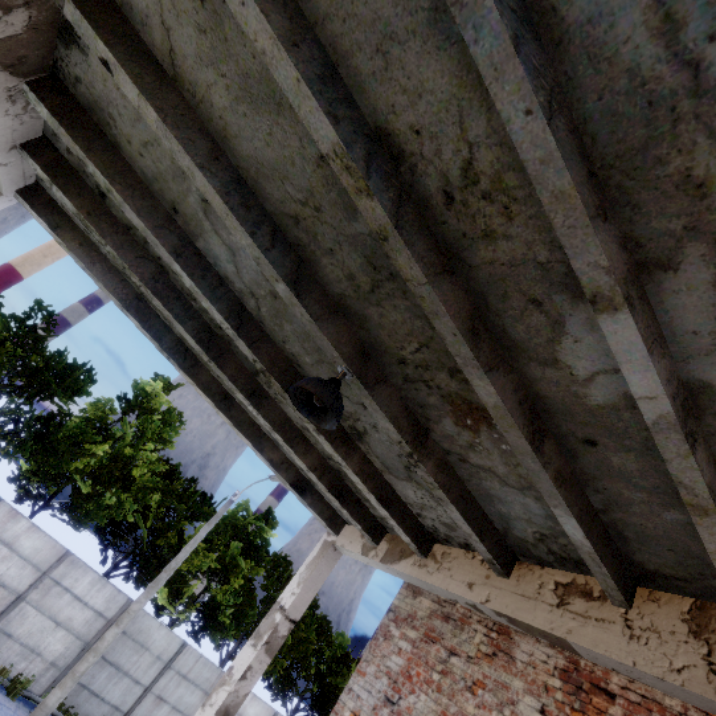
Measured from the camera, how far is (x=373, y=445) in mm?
5120

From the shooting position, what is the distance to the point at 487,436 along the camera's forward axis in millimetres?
3845

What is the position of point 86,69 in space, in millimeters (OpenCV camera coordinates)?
(-2254, -2398, 3610)

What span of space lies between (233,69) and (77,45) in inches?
66.3

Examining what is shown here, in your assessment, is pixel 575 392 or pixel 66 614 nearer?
pixel 575 392

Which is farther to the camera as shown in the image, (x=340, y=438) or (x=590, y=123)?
(x=340, y=438)

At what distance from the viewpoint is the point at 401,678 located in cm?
547

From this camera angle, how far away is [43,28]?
3.33 metres

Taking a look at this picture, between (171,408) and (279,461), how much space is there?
1688cm

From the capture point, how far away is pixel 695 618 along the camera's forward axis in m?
3.55

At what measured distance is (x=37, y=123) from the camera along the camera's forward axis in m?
4.35

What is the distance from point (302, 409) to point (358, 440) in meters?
1.57

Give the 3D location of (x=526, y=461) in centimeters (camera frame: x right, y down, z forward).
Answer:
(134, 82, 332)

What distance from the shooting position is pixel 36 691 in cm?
1483

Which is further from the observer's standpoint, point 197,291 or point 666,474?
point 197,291

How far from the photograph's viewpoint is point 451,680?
5.08 metres

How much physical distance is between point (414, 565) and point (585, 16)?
233 inches

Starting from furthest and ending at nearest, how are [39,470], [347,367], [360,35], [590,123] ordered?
1. [39,470]
2. [347,367]
3. [360,35]
4. [590,123]

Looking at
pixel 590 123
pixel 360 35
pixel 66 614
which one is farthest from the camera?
pixel 66 614

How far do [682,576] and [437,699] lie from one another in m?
3.19

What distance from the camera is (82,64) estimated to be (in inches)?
142

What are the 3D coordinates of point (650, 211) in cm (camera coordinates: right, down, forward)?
(144, -72, 206)

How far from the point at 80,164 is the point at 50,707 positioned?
17.2m
